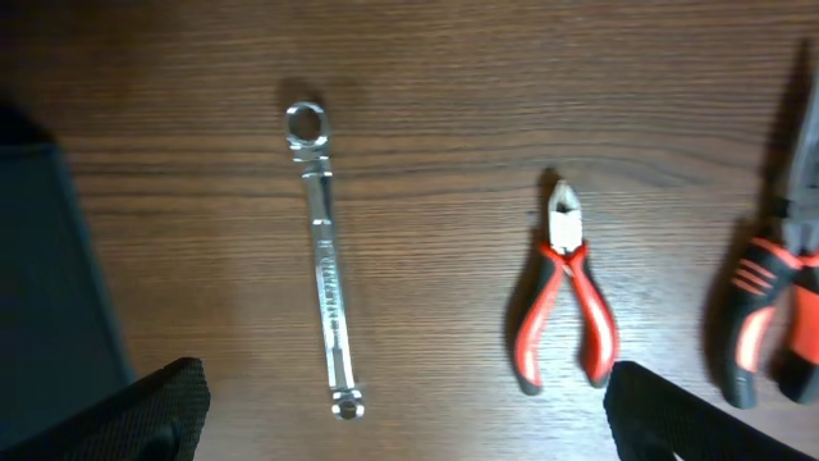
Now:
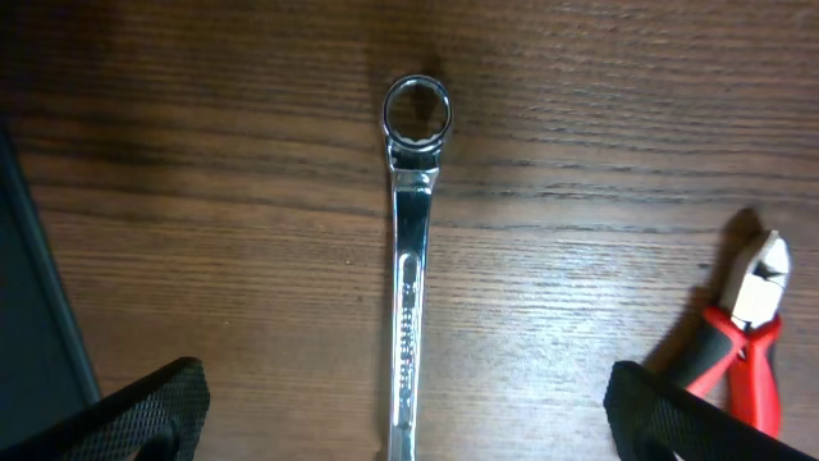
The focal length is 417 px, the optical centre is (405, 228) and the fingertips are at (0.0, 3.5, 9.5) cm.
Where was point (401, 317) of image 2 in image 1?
[322, 270]
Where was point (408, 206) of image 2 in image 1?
[311, 188]
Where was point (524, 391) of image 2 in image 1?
[428, 323]
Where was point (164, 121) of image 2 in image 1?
[160, 146]
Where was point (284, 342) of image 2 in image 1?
[250, 297]
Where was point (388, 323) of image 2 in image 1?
[315, 275]
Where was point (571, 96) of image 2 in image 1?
[409, 105]
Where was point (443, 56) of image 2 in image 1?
[323, 90]
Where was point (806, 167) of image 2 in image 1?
[576, 136]
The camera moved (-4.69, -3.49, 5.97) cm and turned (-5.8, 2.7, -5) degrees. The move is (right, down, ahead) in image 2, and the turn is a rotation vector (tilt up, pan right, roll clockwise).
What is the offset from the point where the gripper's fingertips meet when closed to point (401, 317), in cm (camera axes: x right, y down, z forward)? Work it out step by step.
Match in image 1: (322, 270)
Lens distortion: small
Corrected for the turn = (322, 270) rotated by (5.8, -2.7, 5) degrees = (300, 220)
Parallax in x = 300 − 401 = -101 px
Pixels from centre = 300 − 405 = -105 px
Depth = (focal length × move right − pixels from centre × move ahead) / parallax = (417 × (-4.69) − (-105) × 5.97) / (-101) = (-1955.73 − (-626.85)) / (-101) = -1328.88 / (-101) = 13.2 cm
Right of the camera = (x − centre x) × depth / focal length = (401 − 405) × 13.2 / 417 = -0.1 cm
Down from the camera = (y − centre y) × depth / focal length = (317 − 228) × 13.2 / 417 = 2.8 cm
From the fingertips = (right, down, depth) − fingertips = (-0.1, 2.8, 13.2) − (0.0, 3.5, 9.5) = (-0.1, -0.7, 3.7) cm
Between the fingers? no
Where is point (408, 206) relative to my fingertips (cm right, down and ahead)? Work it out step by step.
Match in image 1: (311, 188)
Lens distortion: small
Corrected for the turn = (311, 188) rotated by (5.8, -2.7, 5) degrees = (294, 135)
Parallax in x = 294 − 408 = -114 px
Pixels from centre = 294 − 405 = -111 px
Depth = (focal length × move right − pixels from centre × move ahead) / parallax = (417 × (-4.69) − (-111) × 5.97) / (-114) = (-1955.73 − (-662.67)) / (-114) = -1293.06 / (-114) = 11.3 cm
Right of the camera = (x − centre x) × depth / focal length = (408 − 405) × 11.3 / 417 = 0.1 cm
Down from the camera = (y − centre y) × depth / focal length = (206 − 228) × 11.3 / 417 = -0.6 cm
From the fingertips = (right, down, depth) − fingertips = (0.1, -0.6, 11.3) − (0.0, 3.5, 9.5) = (0.1, -4.1, 1.8) cm
Between the fingers? no
